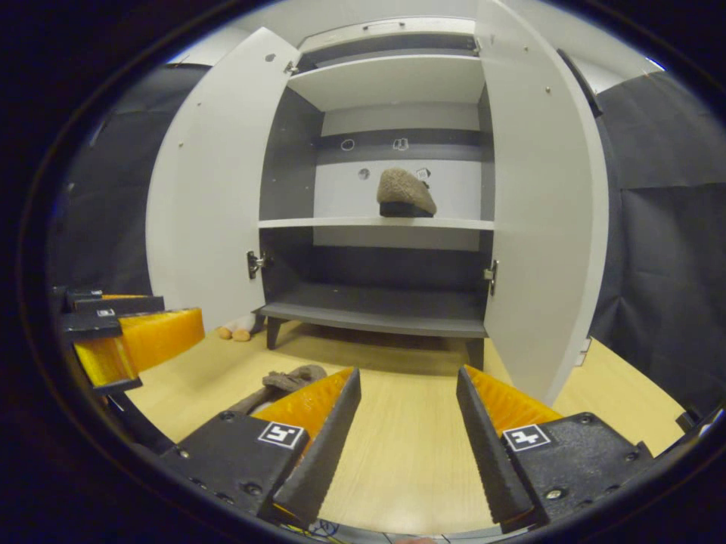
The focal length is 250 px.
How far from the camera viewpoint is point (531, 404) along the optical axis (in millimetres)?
76

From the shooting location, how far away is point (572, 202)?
4.61 inches

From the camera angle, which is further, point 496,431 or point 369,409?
point 369,409

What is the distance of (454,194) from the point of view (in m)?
0.58

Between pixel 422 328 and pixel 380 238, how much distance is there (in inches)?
14.59

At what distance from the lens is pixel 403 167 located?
2.005 feet

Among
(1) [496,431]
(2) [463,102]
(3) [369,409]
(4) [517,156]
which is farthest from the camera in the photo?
(2) [463,102]

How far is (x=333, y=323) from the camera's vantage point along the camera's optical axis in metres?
0.42

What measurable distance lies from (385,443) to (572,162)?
406 mm

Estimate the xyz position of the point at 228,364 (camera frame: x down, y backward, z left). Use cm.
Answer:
(22.3, -44.1, 31.2)

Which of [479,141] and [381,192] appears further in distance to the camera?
[479,141]

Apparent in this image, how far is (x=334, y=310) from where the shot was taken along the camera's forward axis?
476 millimetres

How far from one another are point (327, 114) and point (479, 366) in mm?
912

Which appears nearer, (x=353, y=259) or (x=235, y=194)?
(x=235, y=194)

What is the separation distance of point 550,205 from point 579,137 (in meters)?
0.08

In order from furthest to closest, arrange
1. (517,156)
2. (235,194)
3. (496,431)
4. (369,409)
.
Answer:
(235,194) > (369,409) > (517,156) > (496,431)

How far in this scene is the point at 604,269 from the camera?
2.049ft

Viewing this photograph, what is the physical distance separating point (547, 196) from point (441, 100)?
2.021 ft

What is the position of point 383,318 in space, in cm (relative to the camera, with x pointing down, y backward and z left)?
(9.4, -42.4, -3.4)

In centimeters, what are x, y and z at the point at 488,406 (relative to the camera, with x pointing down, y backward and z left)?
(7.2, -8.6, -5.5)

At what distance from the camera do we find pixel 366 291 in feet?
2.00

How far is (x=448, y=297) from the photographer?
0.53m

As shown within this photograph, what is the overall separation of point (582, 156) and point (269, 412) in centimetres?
25.1
